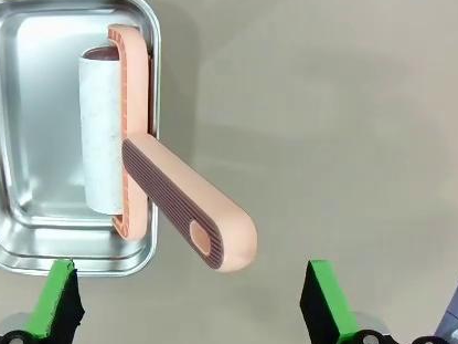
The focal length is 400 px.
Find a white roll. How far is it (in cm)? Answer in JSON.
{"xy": [100, 75], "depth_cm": 22.1}
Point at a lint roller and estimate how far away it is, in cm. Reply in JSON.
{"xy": [217, 229], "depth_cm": 14.3}
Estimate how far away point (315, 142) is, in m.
0.30
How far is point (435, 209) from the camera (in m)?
0.34
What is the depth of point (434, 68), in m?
0.29
